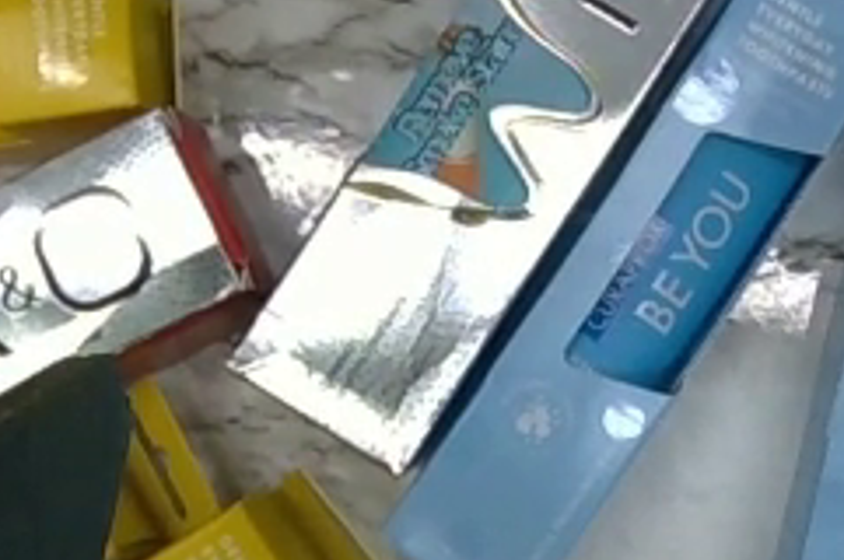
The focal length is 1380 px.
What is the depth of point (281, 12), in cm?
34.8
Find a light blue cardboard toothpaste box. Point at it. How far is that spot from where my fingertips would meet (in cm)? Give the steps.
Where the fingertips would meet: pixel (502, 389), depth ≈ 14.9 cm
Light blue cardboard toothpaste box: pixel (576, 390), depth ≈ 30.5 cm
Ahead = object depth − fingertip depth = 30.5 − 14.9 = 15.6 cm
Right of the fingertips ≈ 1.0 cm
Down from the fingertips ≈ 2.1 cm
Straight-line distance = √(ahead² + right² + down²) = √(15.6² + 1.0² + 2.1²) = 15.8 cm
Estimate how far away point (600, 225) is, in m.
0.309
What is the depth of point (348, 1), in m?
0.348
